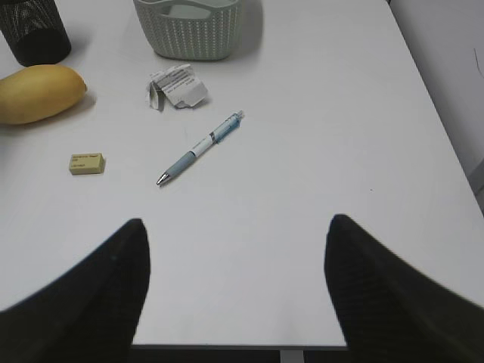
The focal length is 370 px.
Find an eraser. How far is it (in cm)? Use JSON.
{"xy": [87, 163], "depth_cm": 40.3}
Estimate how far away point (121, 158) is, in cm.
42.2
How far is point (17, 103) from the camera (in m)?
0.420
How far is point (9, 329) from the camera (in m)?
0.065
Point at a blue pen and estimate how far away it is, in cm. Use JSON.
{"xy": [200, 147], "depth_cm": 42.4}
